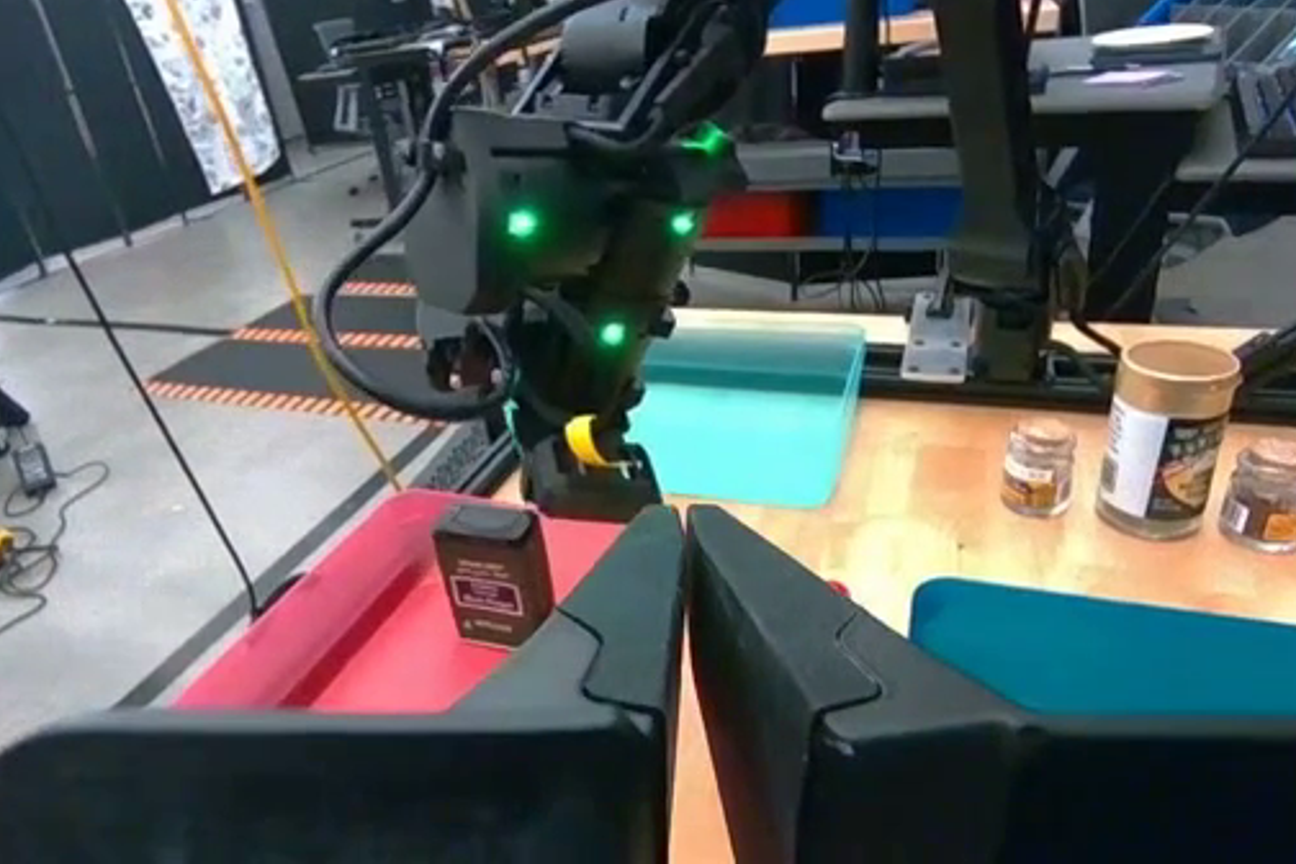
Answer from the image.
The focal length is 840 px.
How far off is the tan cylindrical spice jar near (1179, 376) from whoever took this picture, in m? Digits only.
0.465
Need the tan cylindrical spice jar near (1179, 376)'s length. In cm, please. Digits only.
11.9
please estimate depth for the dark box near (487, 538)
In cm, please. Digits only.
46.0
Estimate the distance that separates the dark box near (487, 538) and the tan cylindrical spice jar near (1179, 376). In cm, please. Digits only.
39.9
